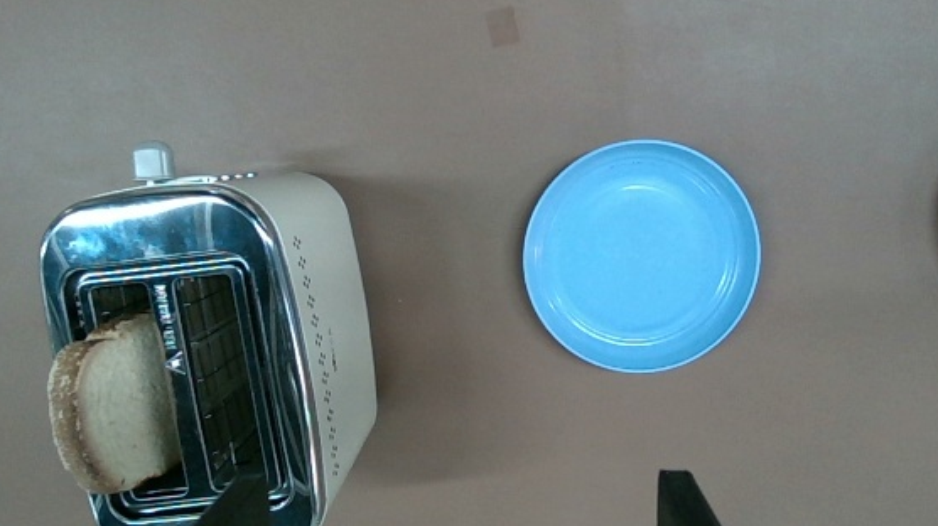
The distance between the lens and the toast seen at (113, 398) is 38.0 cm.
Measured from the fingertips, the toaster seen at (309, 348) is 27.5 cm away.
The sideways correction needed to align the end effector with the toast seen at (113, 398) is 22.2 cm to the left.
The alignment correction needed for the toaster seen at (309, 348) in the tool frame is 11.7 cm to the left and 2.9 cm down.
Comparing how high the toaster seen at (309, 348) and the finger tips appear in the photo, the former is higher.
